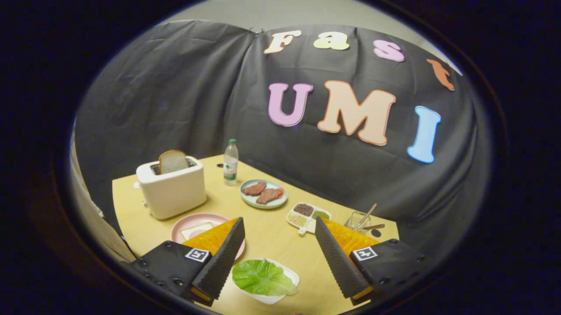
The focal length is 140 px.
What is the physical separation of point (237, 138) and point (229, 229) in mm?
974

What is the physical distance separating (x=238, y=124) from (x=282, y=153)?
0.42 metres

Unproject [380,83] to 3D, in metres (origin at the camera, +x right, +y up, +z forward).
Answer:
(0.438, 0.415, 0.439)

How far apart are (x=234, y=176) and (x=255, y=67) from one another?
841 mm

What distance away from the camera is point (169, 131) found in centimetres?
67.8

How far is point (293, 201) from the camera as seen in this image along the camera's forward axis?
61.3 cm

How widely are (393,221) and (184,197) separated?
934 mm

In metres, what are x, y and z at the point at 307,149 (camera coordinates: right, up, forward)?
(0.124, 0.083, 0.748)

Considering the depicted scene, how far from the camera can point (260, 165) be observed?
0.95 metres

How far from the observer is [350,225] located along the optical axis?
437 millimetres

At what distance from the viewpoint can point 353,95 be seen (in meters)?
0.53

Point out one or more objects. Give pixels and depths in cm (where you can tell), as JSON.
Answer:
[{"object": "water bottle", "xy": [231, 162]}, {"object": "pink plate", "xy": [187, 221], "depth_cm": 31.7}, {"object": "white tray", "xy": [292, 276]}, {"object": "white toaster", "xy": [172, 188], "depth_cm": 30.7}, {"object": "pale green plate", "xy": [252, 200], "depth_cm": 54.8}, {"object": "leafy greens", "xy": [262, 276]}]

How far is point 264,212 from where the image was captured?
1.656ft

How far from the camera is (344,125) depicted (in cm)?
60.5

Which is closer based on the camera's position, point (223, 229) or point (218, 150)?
point (223, 229)

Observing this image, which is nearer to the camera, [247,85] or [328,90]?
[328,90]

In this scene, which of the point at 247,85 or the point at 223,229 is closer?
the point at 223,229

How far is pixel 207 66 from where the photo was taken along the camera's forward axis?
641mm
